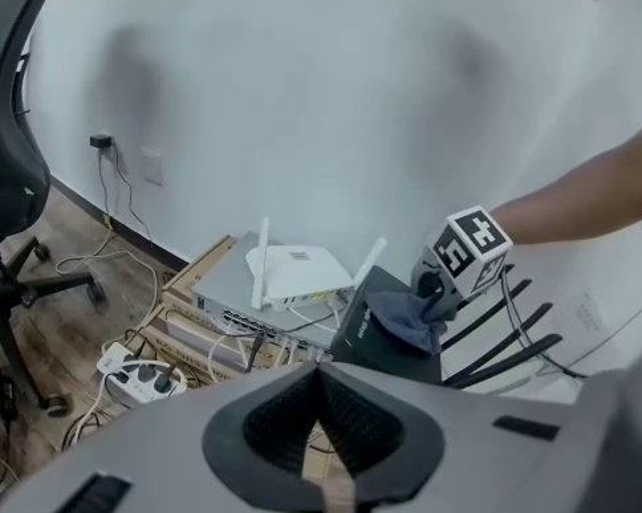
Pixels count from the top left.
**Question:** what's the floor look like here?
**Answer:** brown wood-look flooring

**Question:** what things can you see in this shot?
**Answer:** there are routers with antennas, a grey network box, cardboard boxes, a power strip, cables, a blue-grey cloth, part of an office chair and someone's arm by a cube with black and white markers.

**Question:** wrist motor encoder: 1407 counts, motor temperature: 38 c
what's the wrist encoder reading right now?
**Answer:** 1407 counts

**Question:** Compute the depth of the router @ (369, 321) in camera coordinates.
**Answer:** 11.2 in, roughly.

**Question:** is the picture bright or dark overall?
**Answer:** fairly bright

